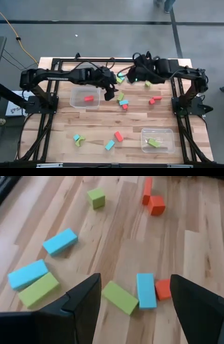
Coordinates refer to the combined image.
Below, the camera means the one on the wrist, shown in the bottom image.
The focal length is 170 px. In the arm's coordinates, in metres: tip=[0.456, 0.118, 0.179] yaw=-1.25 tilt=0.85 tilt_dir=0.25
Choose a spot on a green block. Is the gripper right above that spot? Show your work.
Green block: at (120, 298)
Going straight down, the gripper lands at: (124, 319)
Offset right in the picture: about -0.007 m
Offset up in the picture: about 0.032 m
Picture right, in the arm's axes = (cos(yaw), sin(yaw)) = (cos(-1.25), sin(-1.25)) = (0.315, -0.949)
Picture up, in the arm's axes = (-sin(yaw), cos(yaw)) = (0.949, 0.315)
Move = offset right * picture right + offset up * picture up = -0.007 * (0.315, -0.949) + 0.032 * (0.949, 0.315) = (0.028, 0.017) m
Target = tip + move = (0.456, 0.118) + (0.028, 0.017) = (0.484, 0.135) m
Distance to move = sqrt(0.028^2 + 0.017^2) = 0.033 m
Lined up (within 0.02 m)? 0.033 >= 0.02, so no
